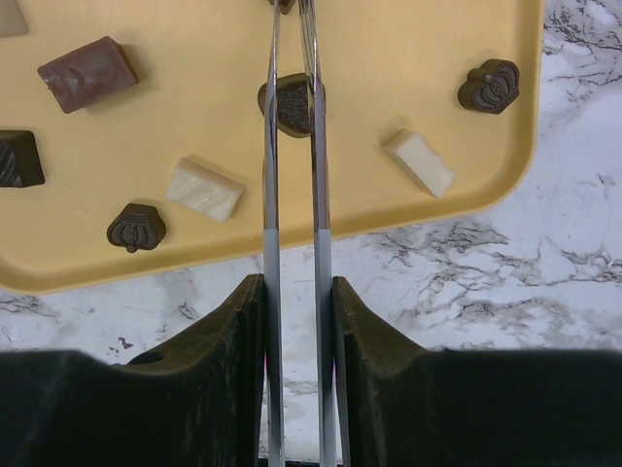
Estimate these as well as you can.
If the yellow tray located at x=398, y=57 were picked up and set down at the cream-white cube located at x=197, y=187, which way would it have moved across the image: left or right?
[A] left
[B] right
-> A
To get to the cream-white cube located at x=197, y=187, what vertical direction in the photo does the yellow tray located at x=398, y=57 need to move in?
[A] up
[B] down
-> B
Is the cream-white cube located at x=197, y=187 too wide to fit between the fingers when they open to 4 cm?
[A] Yes
[B] No
-> B
